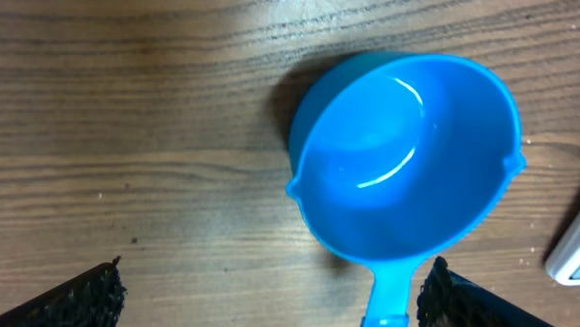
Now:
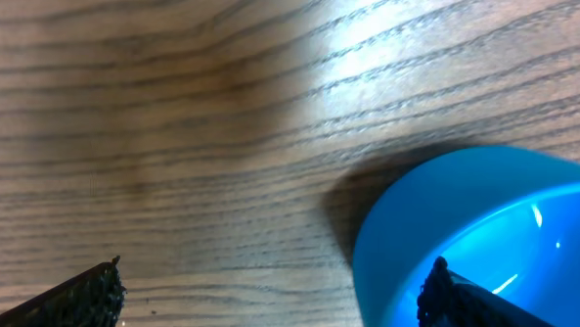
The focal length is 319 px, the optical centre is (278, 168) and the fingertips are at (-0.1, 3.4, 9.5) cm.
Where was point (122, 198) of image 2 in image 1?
[104, 80]
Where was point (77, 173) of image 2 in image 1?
[63, 54]
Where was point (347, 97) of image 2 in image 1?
[292, 6]
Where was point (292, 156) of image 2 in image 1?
[247, 52]
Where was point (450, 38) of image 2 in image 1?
out of view
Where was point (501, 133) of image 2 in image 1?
[403, 47]
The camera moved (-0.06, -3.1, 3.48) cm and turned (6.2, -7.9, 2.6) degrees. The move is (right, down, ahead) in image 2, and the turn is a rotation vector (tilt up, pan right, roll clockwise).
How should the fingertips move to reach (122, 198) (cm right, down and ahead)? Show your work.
In image 1: (104, 80)
Lens distortion: small
Without the rotation = (104, 80) rotated by (-6.2, 7.9, -2.6) degrees = (158, 127)
Disparity in y = 127 - 198 = -71 px
Pixels from centre = 127 - 168 = -41 px
Depth = (focal length * move down - pixels from centre * move ahead) / disparity = (319 * (-3.1) - (-41) * 3.48) / (-71) = (-988.9 - (-142.68)) / (-71) = -846.22 / (-71) = 11.9 cm
Right of the camera = (x - centre x) * depth / focal length = (122 - 278) * 11.9 / 319 = -5.8 cm
Down from the camera = (y - centre y) * depth / focal length = (198 - 168) * 11.9 / 319 = 1.1 cm
Offset = (right, down, depth) - fingertips = (-5.8, 1.1, 11.9) - (-0.1, 3.4, 9.5) = (-5.7, -2.3, 2.4) cm
Between the fingers? no
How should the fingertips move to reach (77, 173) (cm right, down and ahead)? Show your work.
In image 1: (63, 54)
Lens distortion: small
Without the rotation = (63, 54) rotated by (-6.2, 7.9, -2.6) degrees = (123, 106)
Disparity in y = 106 - 173 = -67 px
Pixels from centre = 106 - 168 = -62 px
Depth = (focal length * move down - pixels from centre * move ahead) / disparity = (319 * (-3.1) - (-62) * 3.48) / (-67) = (-988.9 - (-215.76)) / (-67) = -773.14 / (-67) = 11.5 cm
Right of the camera = (x - centre x) * depth / focal length = (77 - 278) * 11.5 / 319 = -7.2 cm
Down from the camera = (y - centre y) * depth / focal length = (173 - 168) * 11.5 / 319 = 0.2 cm
Offset = (right, down, depth) - fingertips = (-7.2, 0.2, 11.5) - (-0.1, 3.4, 9.5) = (-7.1, -3.2, 2.0) cm
Between the fingers? no
